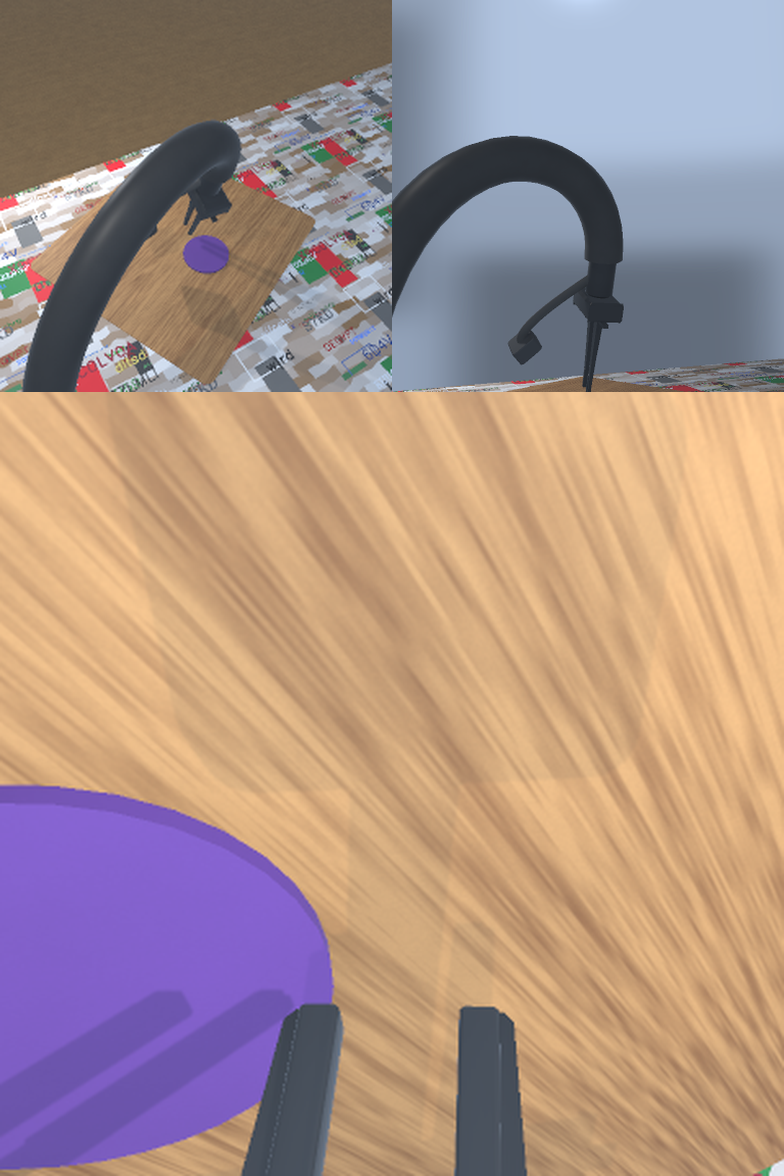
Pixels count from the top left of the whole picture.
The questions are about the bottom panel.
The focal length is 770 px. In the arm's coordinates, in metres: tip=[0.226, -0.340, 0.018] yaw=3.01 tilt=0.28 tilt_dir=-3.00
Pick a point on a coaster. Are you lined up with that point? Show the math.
Coaster: pixel (35, 975)
Spot straight below the gripper: (370, 880)
Gap right in the image ≈ -0.053 m
Gap up in the image ≈ -0.004 m
Image right, in the arm's axes = (cos(yaw), sin(yaw)) = (cos(3.01), sin(3.01)) = (-0.991, 0.131)
Image up, in the arm's axes = (-sin(yaw), cos(yaw)) = (-0.131, -0.991)
Move = gap right × image right + gap up × image up = -0.053 × (-0.991, 0.131) + (-0.004) × (-0.131, -0.991) = (0.053, -0.003) m
Target = tip + move = (0.226, -0.340) + (0.053, -0.003) = (0.279, -0.343) m
Distance to move = √(0.053² + (-0.003)²) = 0.053 m
Lined up (within 0.02 m)? 0.053 ≥ 0.02, so no
